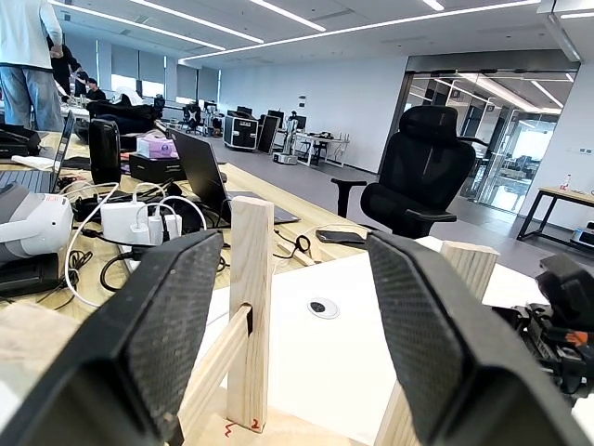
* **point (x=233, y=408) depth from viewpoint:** 26 centimetres
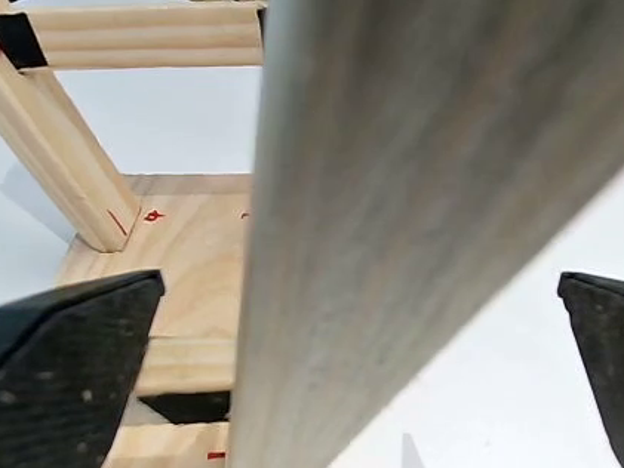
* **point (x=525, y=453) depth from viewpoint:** 17 centimetres
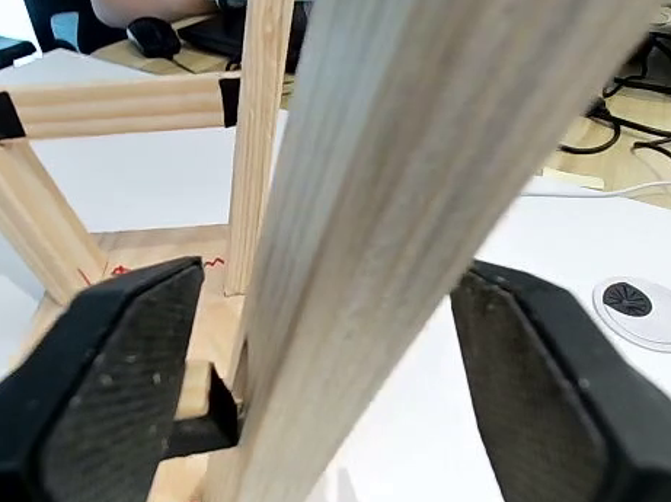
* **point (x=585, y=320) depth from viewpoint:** 7 centimetres
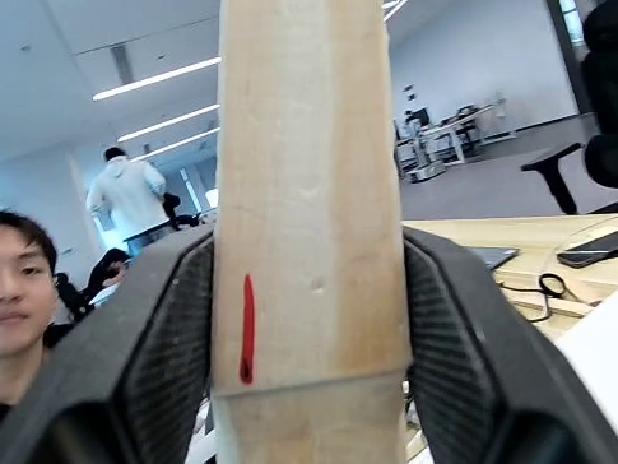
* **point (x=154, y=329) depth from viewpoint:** 6 centimetres
